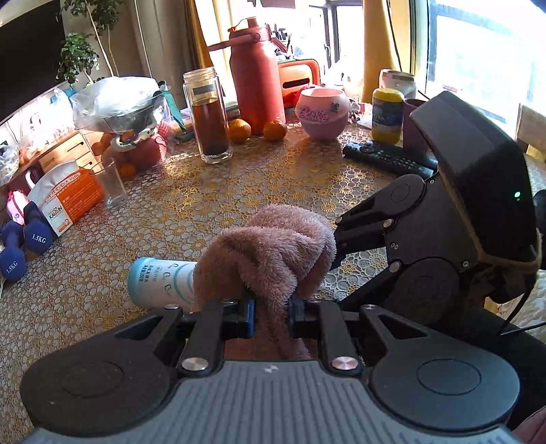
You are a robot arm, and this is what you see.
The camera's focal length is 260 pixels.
The point at (123, 67) is how far from the camera?
The distance between the lens and the point at (123, 67) is 129.0 cm.

Where in the image can you see a pink pot?
(323, 114)

How far does the remote lie from the point of view of this shot?
The camera sees the remote at a depth of 38.8 cm.

Find the distance between the point at (90, 145) and the camera.
The point at (90, 145) lies at roughly 43.8 cm from the camera.

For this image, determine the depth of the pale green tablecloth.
There isn't a pale green tablecloth in this view.

